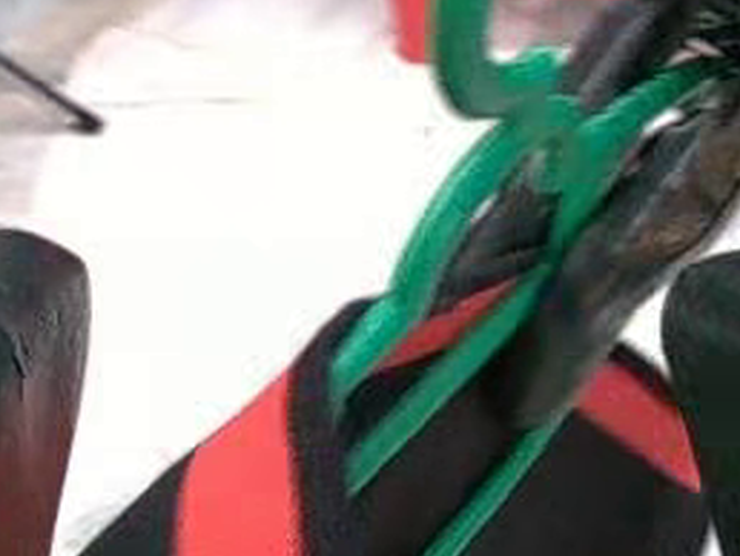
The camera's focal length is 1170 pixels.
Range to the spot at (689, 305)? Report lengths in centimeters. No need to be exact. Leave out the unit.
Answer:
10
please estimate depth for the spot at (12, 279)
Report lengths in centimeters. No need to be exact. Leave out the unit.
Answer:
8
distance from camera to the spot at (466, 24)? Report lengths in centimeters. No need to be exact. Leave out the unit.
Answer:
11
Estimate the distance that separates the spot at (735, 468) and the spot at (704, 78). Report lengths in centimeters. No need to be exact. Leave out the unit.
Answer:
14
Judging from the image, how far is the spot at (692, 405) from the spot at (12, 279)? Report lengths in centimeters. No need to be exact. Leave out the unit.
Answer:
6
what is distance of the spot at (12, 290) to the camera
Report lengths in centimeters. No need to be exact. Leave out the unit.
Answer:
8
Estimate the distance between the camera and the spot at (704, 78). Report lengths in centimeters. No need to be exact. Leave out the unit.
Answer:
22
